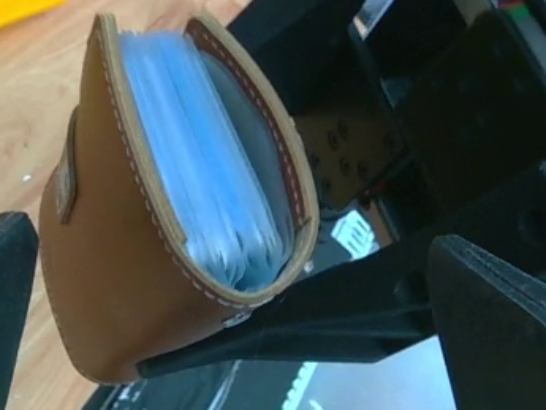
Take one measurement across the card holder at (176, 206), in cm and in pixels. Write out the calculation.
True size: about 7.3 cm
Edges: (178, 34), (178, 347)
Size in pixels = 347 - 34 = 313 px
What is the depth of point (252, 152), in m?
0.148
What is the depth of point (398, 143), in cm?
19.6
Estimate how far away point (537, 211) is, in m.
0.140
